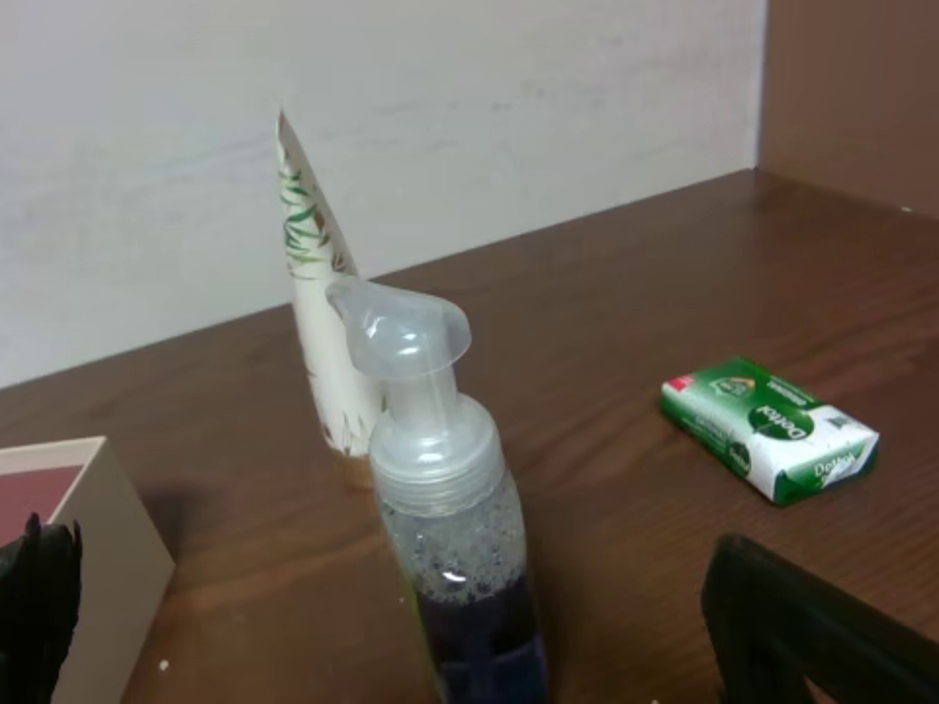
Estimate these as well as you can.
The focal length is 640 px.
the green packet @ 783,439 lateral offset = 19 centimeters to the right
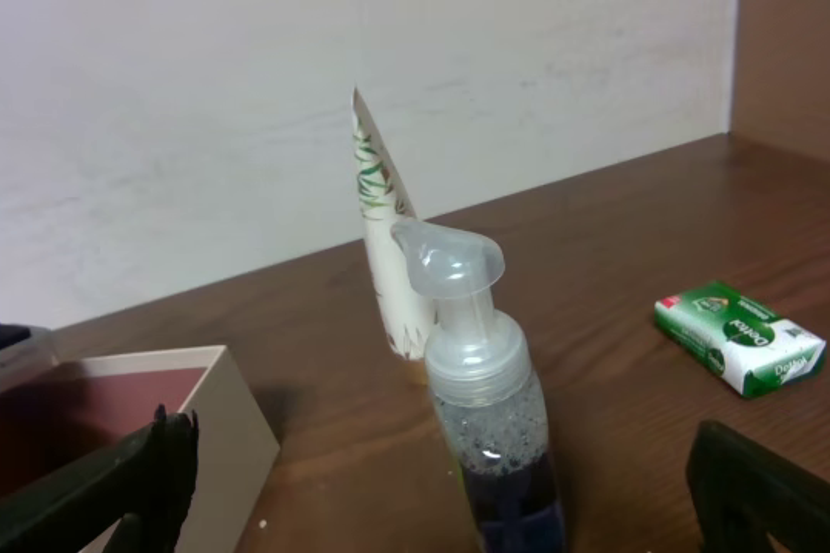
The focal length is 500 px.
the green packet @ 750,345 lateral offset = 19 centimeters to the right
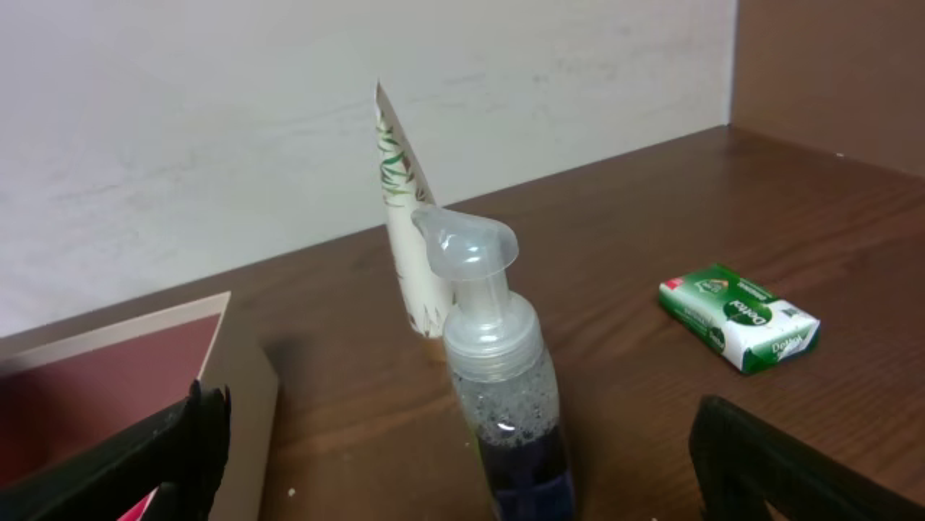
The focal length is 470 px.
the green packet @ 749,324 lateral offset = 18 centimeters to the right
